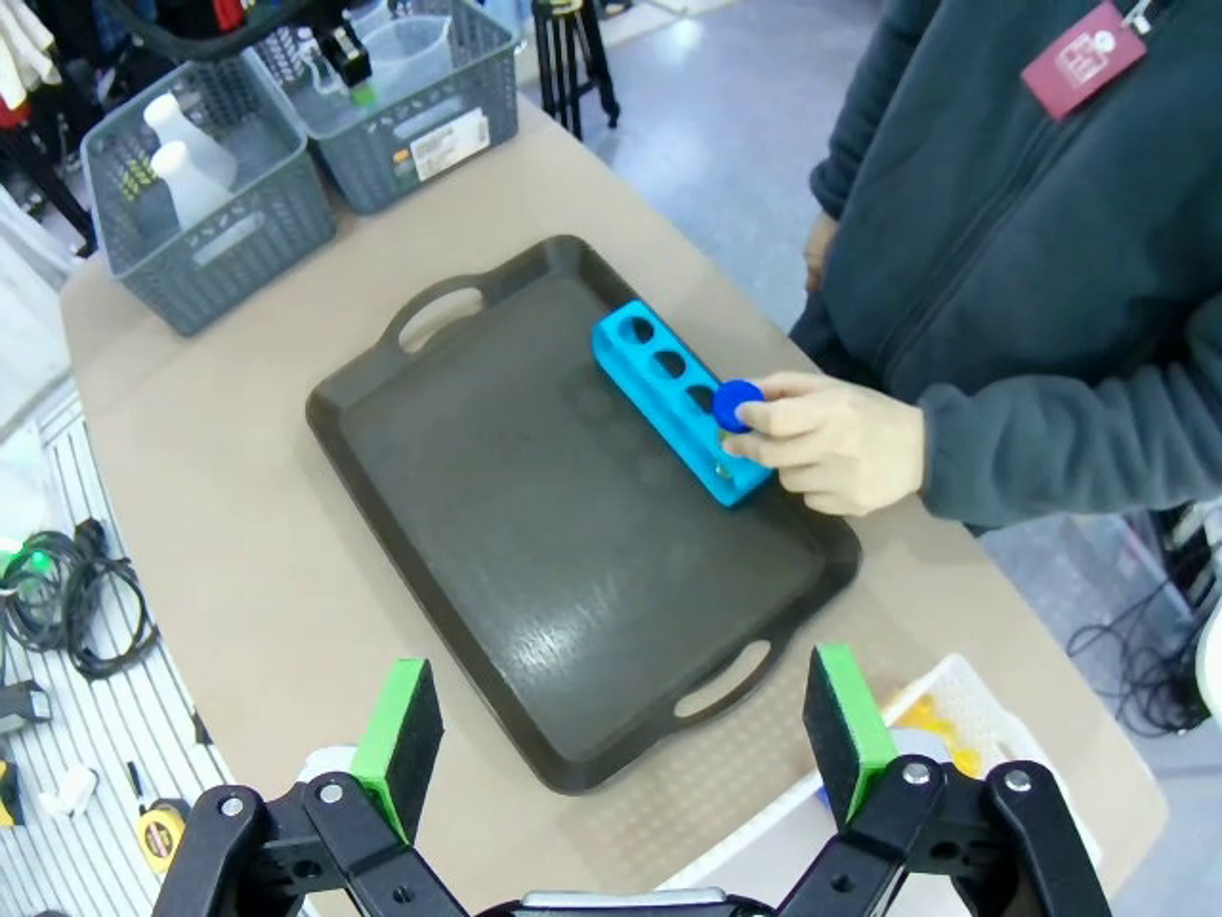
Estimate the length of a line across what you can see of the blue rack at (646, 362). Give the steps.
Actual span ≈ 17.2 cm
Opposite edges: (609, 316), (757, 486)
Span in the image = √((757 - 609)² + (486 - 316)²) = 225 px
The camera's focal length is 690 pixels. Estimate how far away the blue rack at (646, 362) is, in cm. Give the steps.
Depth = focal length · actual span / span in the image = 690 · 17.2 / 225 = 52.7 cm
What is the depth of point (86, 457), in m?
0.70
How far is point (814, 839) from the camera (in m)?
0.44
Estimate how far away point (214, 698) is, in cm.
48.2
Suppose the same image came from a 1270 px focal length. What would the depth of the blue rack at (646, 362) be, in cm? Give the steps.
Depth = focal length · actual span / span in the image = 1270 · 17.2 / 225 = 97.1 cm
